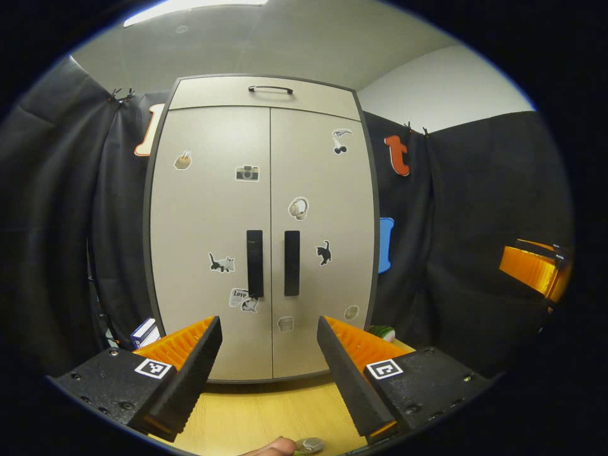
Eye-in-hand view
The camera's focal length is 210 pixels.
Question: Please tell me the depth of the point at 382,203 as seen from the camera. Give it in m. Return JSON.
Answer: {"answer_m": 0.953}

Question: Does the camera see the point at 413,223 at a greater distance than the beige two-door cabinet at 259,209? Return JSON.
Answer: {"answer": true}

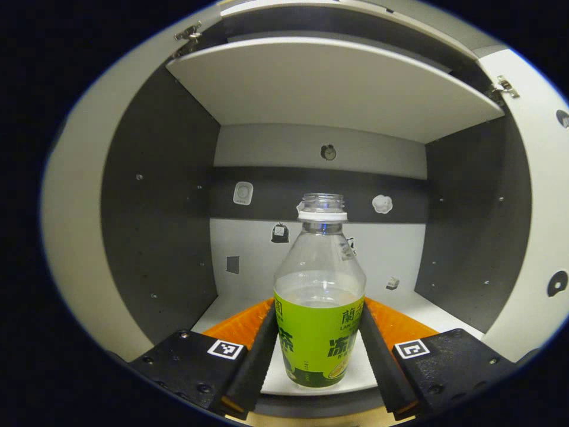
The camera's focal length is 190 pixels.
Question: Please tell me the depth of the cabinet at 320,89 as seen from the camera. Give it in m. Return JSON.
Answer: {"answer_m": 0.219}

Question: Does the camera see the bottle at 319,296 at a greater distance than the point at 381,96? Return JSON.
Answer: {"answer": false}

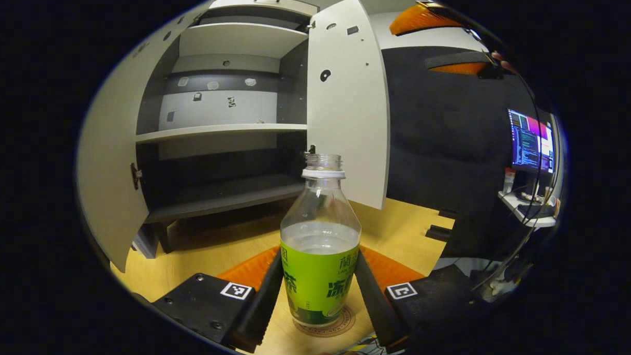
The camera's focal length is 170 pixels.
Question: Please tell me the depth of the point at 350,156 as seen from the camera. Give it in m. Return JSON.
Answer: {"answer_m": 0.326}

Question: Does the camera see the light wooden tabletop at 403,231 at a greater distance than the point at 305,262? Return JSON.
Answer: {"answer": true}

